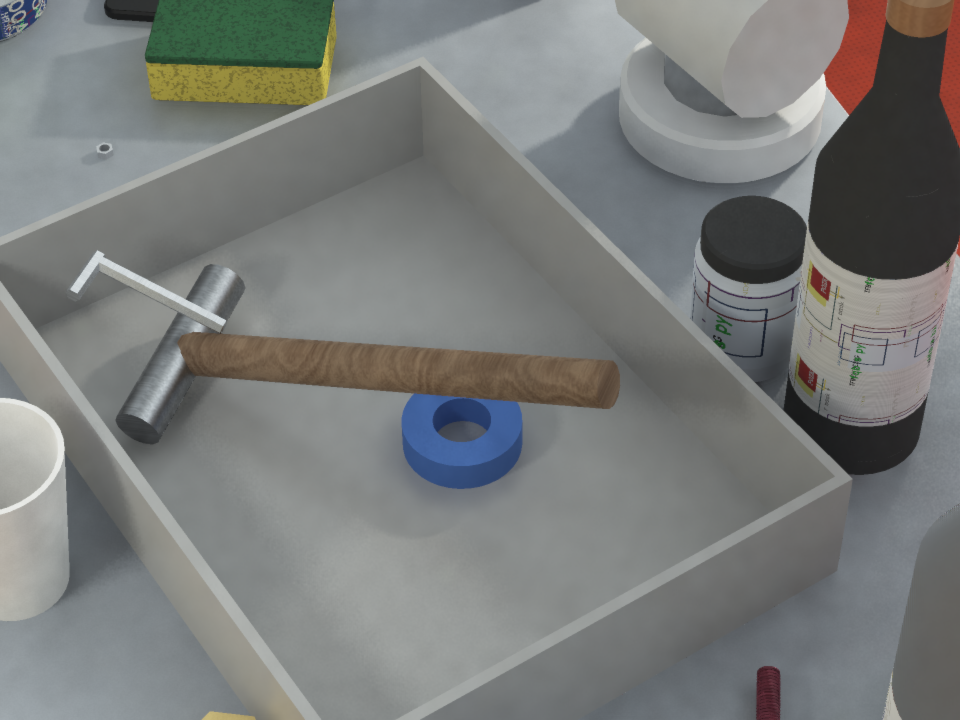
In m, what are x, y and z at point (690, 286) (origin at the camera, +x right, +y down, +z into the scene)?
(0.124, -0.043, 1.320)

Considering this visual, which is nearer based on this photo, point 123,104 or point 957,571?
point 957,571

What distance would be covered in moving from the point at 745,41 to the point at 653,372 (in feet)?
0.673

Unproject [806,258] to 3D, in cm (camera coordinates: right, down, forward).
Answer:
(16.7, -5.2, 114.7)

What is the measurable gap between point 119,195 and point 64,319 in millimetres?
86

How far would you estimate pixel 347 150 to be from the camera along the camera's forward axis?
1355mm

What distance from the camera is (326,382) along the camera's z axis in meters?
1.197

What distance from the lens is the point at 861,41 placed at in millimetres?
2927

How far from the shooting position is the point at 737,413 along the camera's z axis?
3.882ft

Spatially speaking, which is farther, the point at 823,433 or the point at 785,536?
the point at 823,433

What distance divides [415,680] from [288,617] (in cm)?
7.7

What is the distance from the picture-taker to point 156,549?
1143 millimetres

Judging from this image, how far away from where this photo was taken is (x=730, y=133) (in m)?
1.359

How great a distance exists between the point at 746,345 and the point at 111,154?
0.430 m

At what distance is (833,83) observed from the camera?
9.418 ft

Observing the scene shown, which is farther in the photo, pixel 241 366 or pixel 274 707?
pixel 241 366

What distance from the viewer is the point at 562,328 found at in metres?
1.294
